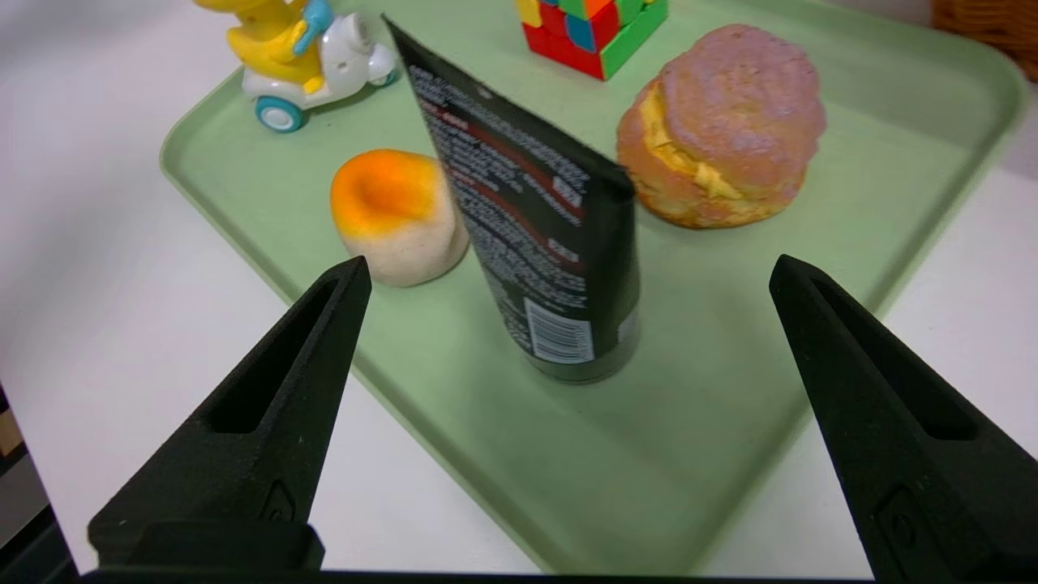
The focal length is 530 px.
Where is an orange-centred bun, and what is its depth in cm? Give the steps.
Location: (393, 215)
Endpoints: (368, 151), (424, 282)
Size in the image = √((424 − 368)² + (282 − 151)²) = 142 px
Physical size ≈ 6.2 cm
Depth = focal length × physical size / size in the image = 530 × 6.2 / 142 = 23.1 cm
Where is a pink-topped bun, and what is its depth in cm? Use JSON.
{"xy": [721, 130], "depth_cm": 18.1}
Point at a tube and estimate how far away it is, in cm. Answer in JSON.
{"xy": [543, 243], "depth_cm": 12.3}
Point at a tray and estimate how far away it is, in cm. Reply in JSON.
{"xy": [649, 454], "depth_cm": 18.7}
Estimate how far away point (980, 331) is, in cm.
17.9
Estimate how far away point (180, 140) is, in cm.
33.4
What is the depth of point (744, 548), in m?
0.167
